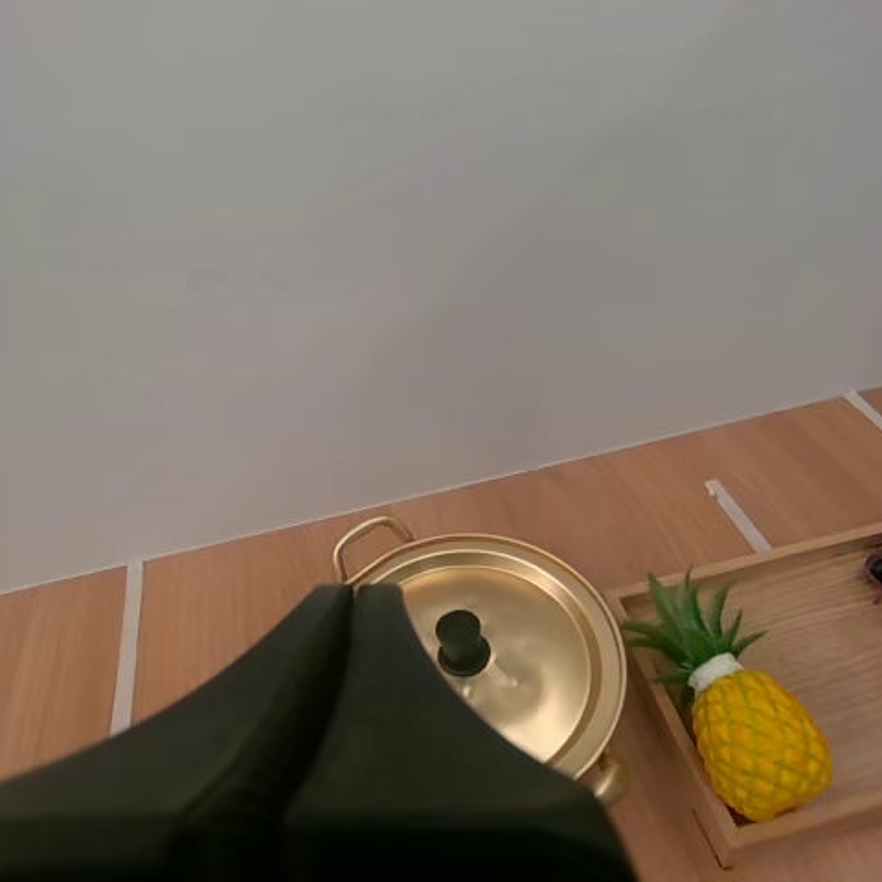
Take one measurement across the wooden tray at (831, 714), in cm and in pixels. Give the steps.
Physical size ≈ 16.7 cm
Edge pixels: (783, 547), (862, 823)
Size in pixels = sqrt((862 - 783)^2 + (823 - 547)^2) = 287 px
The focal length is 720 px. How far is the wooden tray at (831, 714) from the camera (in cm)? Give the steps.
Depth = focal length * physical size / size in pixels = 720 * 16.7 / 287 = 41.9 cm
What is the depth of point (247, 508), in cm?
55.2
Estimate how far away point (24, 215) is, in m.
0.38
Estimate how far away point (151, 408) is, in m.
0.48
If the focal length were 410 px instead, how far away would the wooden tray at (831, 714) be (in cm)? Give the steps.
Depth = focal length * physical size / size in pixels = 410 * 16.7 / 287 = 23.9 cm
